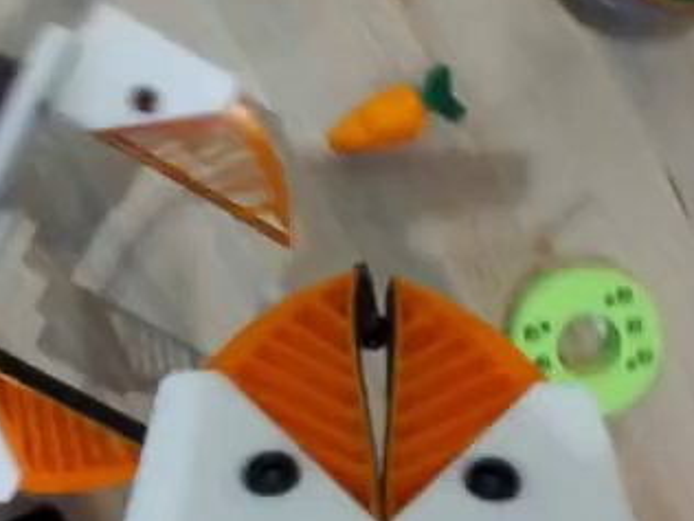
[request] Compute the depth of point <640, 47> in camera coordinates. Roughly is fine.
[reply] 46cm
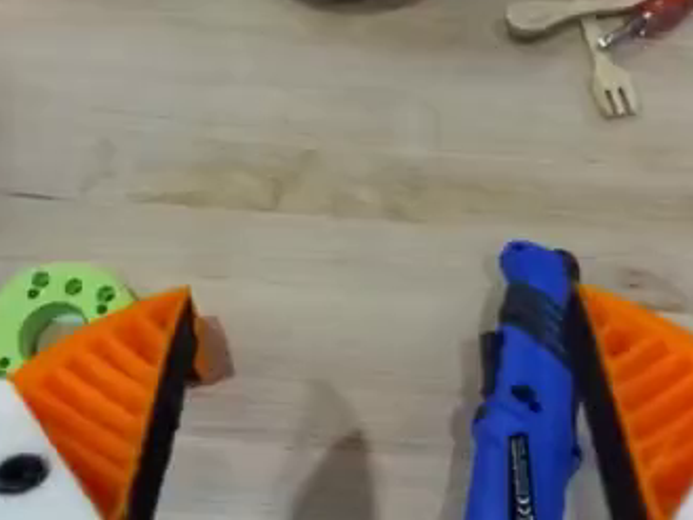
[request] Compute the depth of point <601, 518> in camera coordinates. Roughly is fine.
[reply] 39cm
